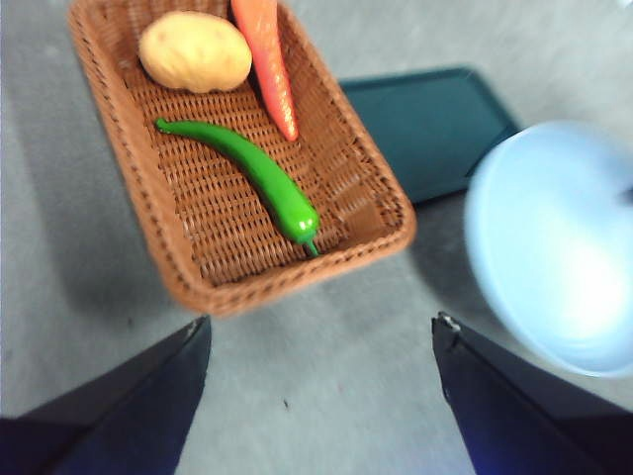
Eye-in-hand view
measured fingertip distance to the dark tray located at column 425, row 123: 41cm
pre-approach TCP alignment for the yellow-orange fruit located at column 195, row 50: 10cm to the left / 9cm up
claw alignment to the carrot located at column 268, row 64: 5cm to the left / 8cm up
the wicker basket located at column 288, row 282 horizontal side vs hand: Left
sensor-to-yellow-orange fruit located at column 195, row 50 distance: 36cm
tool tip to the green pepper located at column 252, row 173 along axis: 24cm
the wicker basket located at column 288, row 282 depth along approach from fingertips: 15cm
